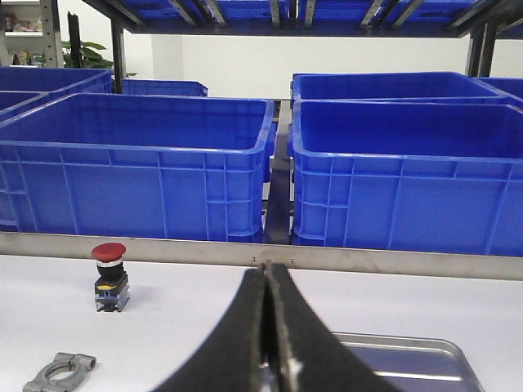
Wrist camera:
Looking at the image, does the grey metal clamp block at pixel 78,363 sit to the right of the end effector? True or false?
false
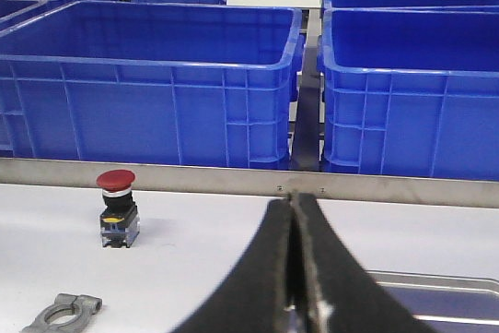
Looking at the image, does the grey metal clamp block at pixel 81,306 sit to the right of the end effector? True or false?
false
